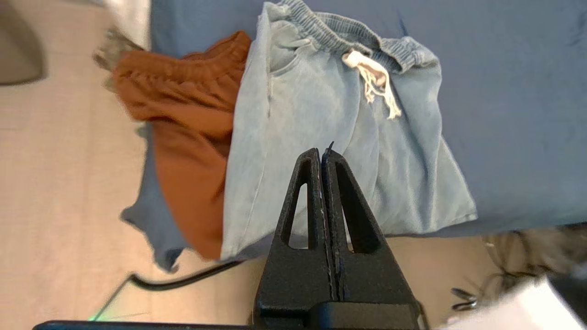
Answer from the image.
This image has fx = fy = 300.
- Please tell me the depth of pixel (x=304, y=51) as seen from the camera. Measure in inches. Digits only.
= 23.2
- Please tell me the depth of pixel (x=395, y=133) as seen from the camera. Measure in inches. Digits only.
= 23.8
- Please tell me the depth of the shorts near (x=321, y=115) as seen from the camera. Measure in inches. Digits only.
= 21.0
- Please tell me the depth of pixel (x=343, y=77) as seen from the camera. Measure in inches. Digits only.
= 24.1
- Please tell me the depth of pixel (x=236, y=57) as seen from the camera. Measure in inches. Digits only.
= 21.2
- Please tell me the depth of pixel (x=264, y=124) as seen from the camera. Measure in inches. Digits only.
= 18.8
